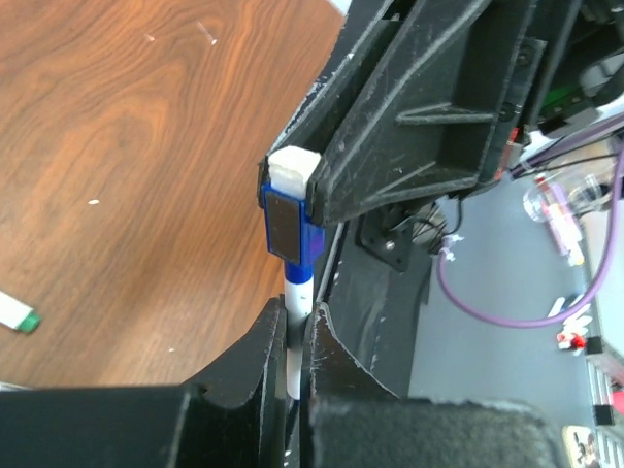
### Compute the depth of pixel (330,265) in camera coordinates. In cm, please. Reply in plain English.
The range from the camera to pixel (330,265) is 38.1 centimeters.

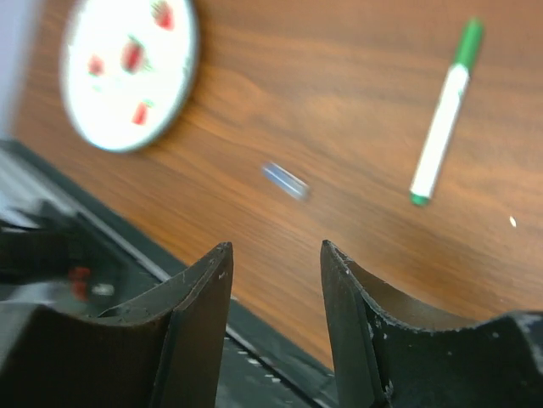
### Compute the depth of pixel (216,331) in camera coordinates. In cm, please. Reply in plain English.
The range from the camera to pixel (216,331) is 11.2 centimeters.

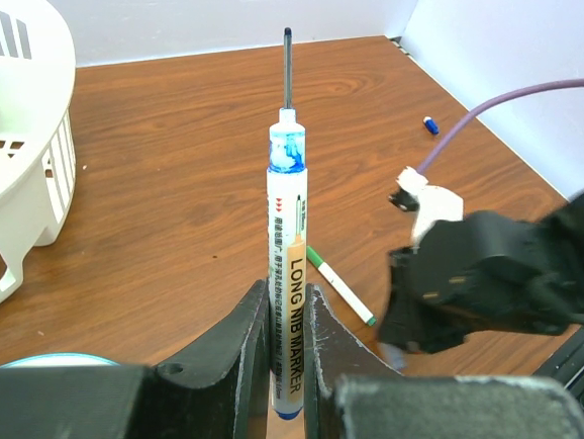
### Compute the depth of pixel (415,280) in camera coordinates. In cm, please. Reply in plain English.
The range from the camera to pixel (415,280) is 26.6 centimeters.

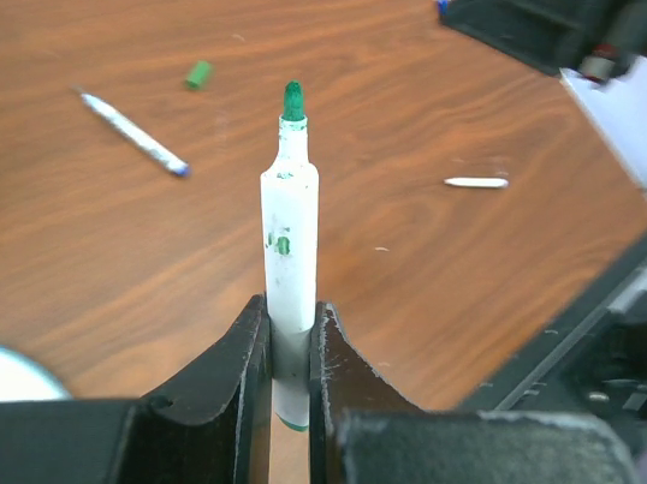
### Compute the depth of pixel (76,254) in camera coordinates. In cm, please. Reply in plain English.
The range from the camera to pixel (76,254) is 36.2 centimeters.

